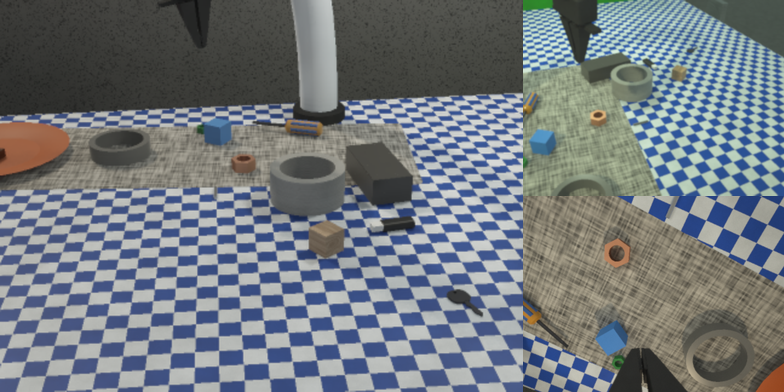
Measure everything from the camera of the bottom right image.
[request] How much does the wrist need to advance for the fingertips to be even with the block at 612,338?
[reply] 5.9 inches
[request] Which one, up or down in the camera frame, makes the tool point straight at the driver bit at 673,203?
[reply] up
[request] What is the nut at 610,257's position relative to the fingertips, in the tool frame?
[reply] left 1.1 inches, up 1.6 inches, forward 6.7 inches
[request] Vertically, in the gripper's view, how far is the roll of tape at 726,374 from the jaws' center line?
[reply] down 5.3 inches
